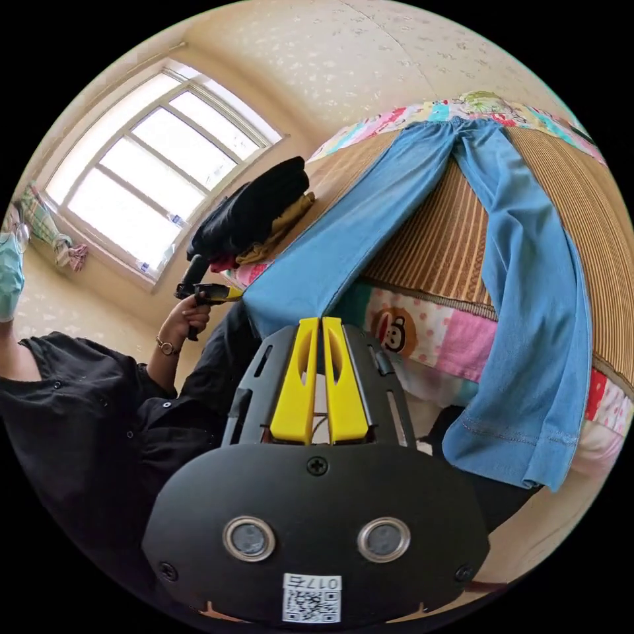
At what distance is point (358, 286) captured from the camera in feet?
1.01

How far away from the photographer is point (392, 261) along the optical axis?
29.2 cm

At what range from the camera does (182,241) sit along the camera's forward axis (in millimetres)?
1425

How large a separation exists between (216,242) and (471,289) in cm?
77.2

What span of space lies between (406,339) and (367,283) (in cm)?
11.3

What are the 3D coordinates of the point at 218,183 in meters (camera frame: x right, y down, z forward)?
(-1.012, -1.451, 1.434)

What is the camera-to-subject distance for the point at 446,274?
22.0 cm

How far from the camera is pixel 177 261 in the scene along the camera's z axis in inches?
57.46

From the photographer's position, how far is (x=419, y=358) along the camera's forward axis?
0.754ft

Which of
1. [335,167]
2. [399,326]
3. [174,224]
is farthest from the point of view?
[174,224]

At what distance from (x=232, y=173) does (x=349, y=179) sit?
5.597ft

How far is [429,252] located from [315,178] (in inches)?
34.36

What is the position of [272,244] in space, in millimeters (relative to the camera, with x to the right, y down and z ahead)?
(-157, -283, 615)

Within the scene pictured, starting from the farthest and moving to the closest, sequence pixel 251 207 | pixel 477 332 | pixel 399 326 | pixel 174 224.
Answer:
1. pixel 174 224
2. pixel 251 207
3. pixel 399 326
4. pixel 477 332

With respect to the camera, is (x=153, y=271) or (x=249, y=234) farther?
(x=153, y=271)

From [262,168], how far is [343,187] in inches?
64.74

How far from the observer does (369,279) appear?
300 millimetres

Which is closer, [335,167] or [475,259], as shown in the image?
[475,259]

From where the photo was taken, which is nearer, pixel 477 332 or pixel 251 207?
pixel 477 332

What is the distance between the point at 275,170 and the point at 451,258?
63.1 cm

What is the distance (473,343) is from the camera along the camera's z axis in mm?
172

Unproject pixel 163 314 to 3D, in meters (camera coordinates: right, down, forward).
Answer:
(-1.600, -0.097, 1.543)

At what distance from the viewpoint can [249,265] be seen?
2.317 feet
